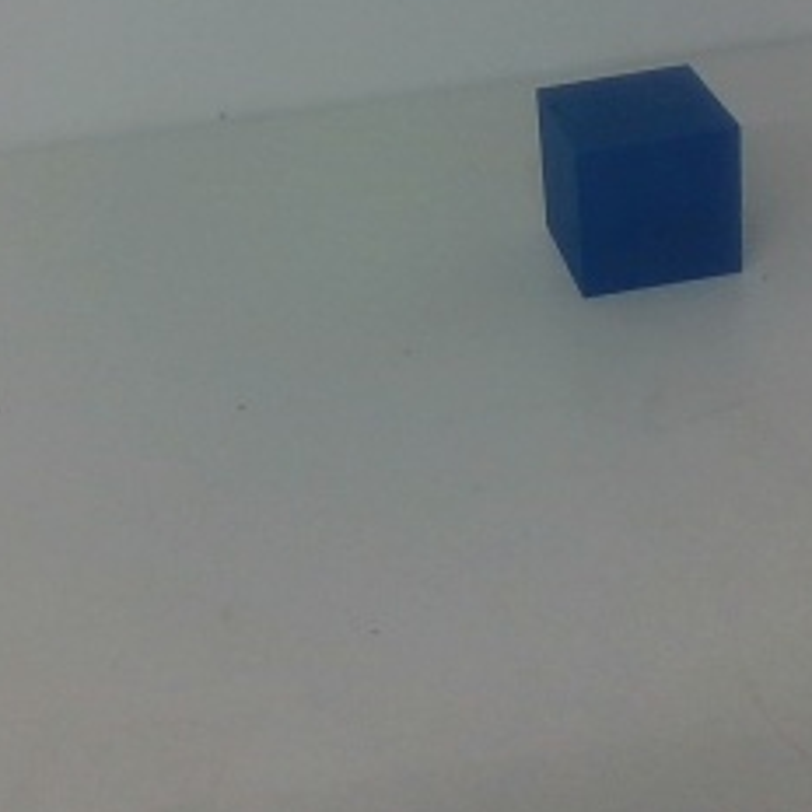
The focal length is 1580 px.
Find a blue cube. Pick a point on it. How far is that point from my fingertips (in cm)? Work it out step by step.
Where the fingertips would meet: at (413, 591), depth ≈ 11.9 cm
Blue cube: at (638, 131), depth ≈ 47.3 cm
Forward = object depth - fingertip depth = 47.3 - 11.9 = 35.4 cm
Right of the fingertips ≈ 7.8 cm
Down from the fingertips ≈ -5.2 cm
Distance = √(forward² + right² + down²) = √(35.4² + 7.8² + (-5.2)²) = 36.6 cm
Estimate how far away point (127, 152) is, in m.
0.650
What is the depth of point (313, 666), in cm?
36.9
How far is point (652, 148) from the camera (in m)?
0.467
